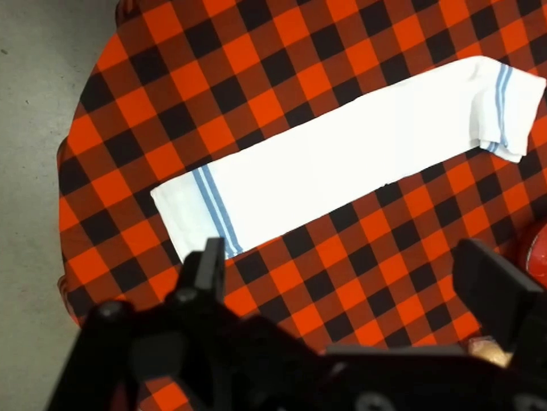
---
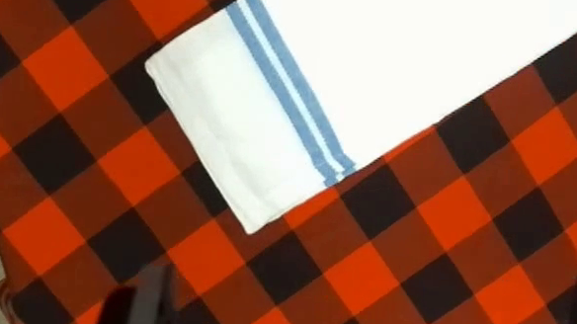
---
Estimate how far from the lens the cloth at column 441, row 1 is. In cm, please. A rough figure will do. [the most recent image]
50
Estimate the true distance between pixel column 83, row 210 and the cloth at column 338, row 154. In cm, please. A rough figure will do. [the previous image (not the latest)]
37
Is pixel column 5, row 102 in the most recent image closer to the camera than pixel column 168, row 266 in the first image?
Yes.
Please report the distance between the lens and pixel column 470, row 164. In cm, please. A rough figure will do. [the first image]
68
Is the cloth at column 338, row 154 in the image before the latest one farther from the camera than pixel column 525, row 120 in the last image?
Yes.
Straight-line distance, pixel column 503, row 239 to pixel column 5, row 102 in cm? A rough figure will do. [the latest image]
36
